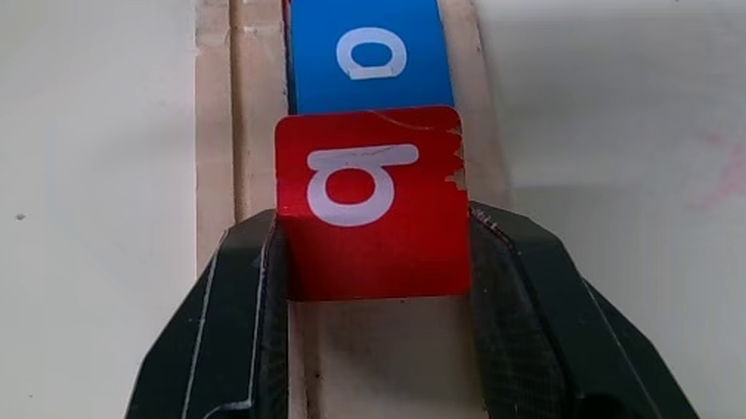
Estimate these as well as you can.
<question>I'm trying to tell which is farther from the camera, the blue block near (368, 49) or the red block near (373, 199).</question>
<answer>The blue block.</answer>
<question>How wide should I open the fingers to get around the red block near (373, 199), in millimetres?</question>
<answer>Approximately 31 mm.</answer>
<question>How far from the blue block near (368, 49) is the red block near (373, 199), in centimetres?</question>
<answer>Approximately 4.2 cm.</answer>
